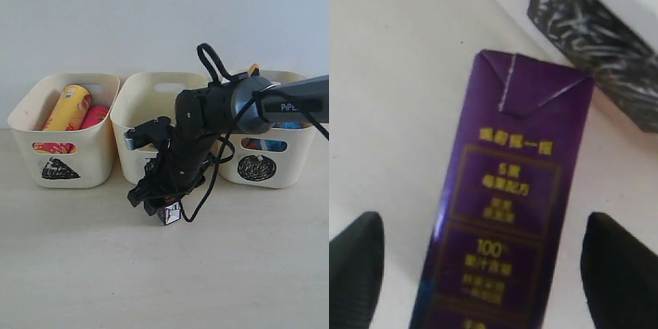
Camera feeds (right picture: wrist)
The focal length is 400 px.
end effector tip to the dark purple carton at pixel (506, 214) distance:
2.5 cm
